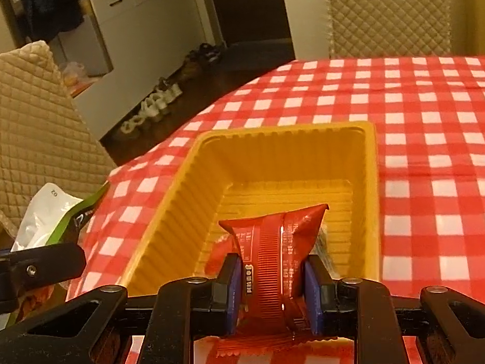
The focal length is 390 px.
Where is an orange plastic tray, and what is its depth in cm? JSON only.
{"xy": [251, 171], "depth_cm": 47.9}
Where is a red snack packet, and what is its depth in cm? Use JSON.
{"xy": [271, 243], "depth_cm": 14.0}
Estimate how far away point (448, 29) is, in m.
1.140
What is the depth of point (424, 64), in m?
0.683
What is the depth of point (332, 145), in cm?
44.3
